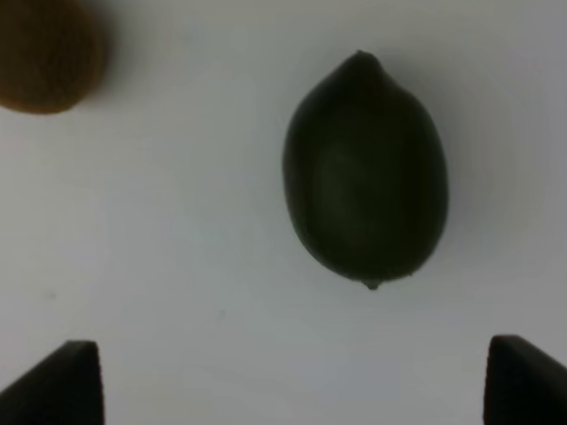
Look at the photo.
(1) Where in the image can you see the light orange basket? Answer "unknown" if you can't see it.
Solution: unknown
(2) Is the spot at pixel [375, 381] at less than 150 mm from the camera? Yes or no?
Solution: no
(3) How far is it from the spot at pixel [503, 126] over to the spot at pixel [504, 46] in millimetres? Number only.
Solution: 32
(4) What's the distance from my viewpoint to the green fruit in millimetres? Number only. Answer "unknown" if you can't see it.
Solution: 198
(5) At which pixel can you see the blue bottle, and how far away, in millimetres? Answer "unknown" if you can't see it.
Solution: unknown
